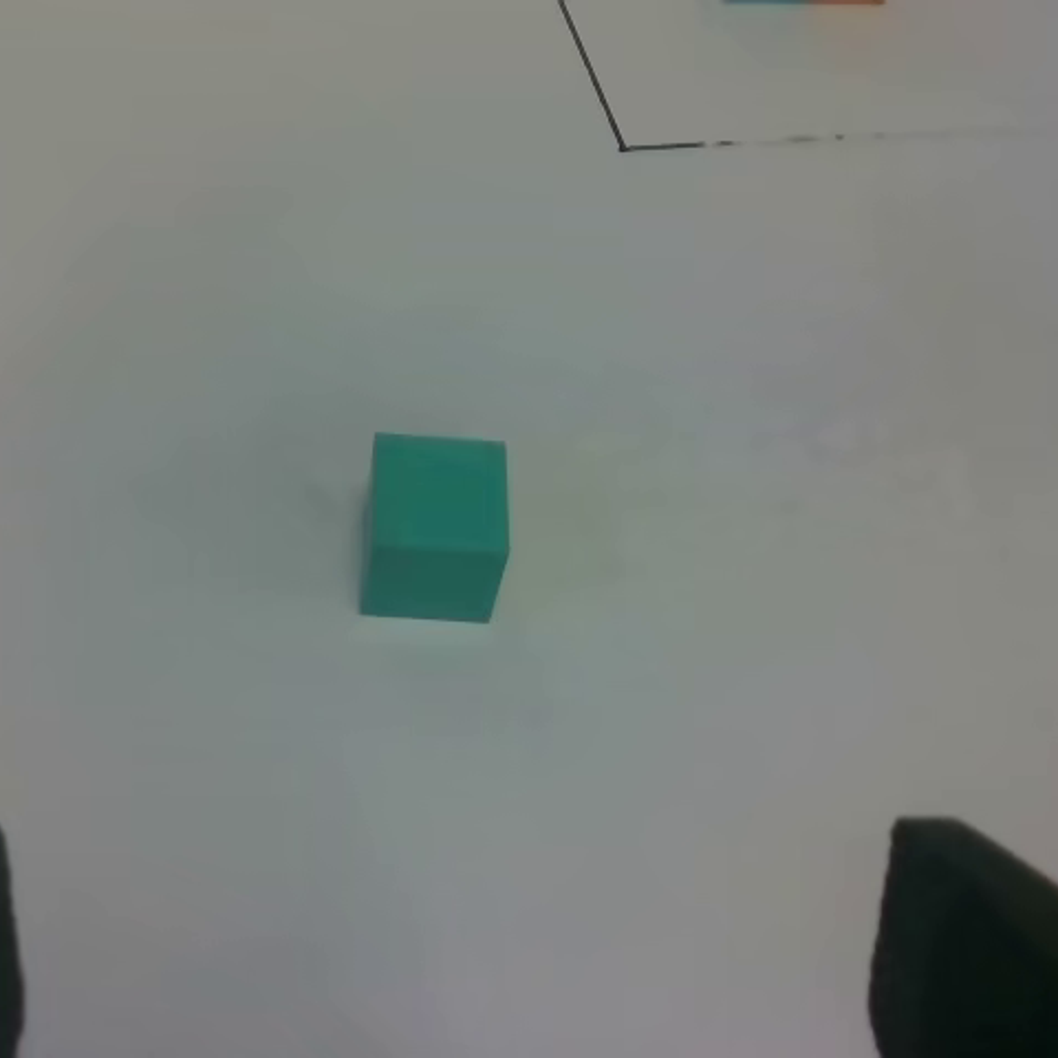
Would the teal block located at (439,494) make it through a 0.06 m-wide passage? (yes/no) yes
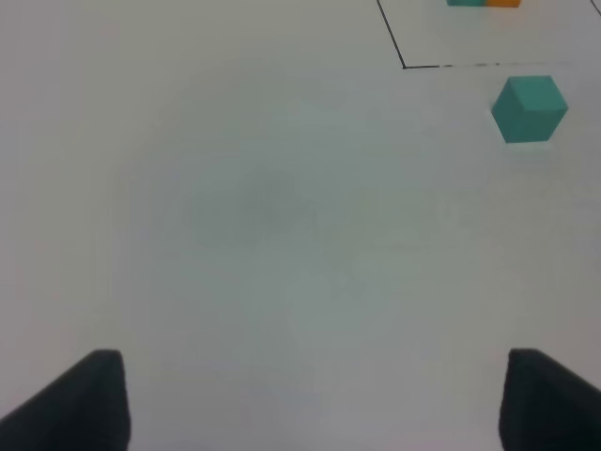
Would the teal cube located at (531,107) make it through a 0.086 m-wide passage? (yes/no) yes
